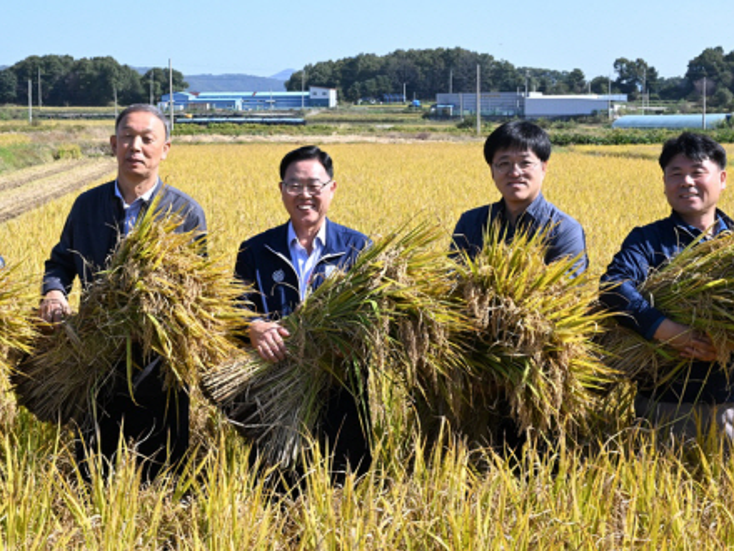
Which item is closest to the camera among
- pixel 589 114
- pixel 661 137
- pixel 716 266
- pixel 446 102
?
pixel 716 266

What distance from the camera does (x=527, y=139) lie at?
3.32 m

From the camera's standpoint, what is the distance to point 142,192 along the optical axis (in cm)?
319

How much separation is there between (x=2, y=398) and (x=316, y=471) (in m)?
1.71

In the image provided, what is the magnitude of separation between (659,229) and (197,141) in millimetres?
43503

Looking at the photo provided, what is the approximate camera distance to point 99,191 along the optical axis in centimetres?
323

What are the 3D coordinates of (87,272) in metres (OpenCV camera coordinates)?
(-0.97, -0.01, 3.15)

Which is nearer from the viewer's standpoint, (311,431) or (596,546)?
(596,546)

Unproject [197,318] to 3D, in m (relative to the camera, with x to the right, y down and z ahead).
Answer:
(-0.52, 0.13, 2.78)

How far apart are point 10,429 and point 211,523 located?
1.30m

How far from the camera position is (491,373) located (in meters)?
2.89

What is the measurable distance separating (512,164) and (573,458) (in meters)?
1.08

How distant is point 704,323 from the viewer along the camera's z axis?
9.35ft

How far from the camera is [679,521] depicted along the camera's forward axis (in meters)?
2.47

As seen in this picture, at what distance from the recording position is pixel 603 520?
8.42 feet

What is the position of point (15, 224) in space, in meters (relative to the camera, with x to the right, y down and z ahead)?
(-4.08, -0.59, 10.44)

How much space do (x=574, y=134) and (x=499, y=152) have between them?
136 ft

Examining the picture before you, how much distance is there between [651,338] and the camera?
9.72 feet

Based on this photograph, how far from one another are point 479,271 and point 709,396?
952mm

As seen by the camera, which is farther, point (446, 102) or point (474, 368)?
point (446, 102)

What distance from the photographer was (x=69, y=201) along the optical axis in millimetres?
14442

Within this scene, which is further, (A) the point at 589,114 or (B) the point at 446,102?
(B) the point at 446,102

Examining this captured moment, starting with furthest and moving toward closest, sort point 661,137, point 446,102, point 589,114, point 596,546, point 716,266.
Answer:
point 446,102
point 589,114
point 661,137
point 716,266
point 596,546
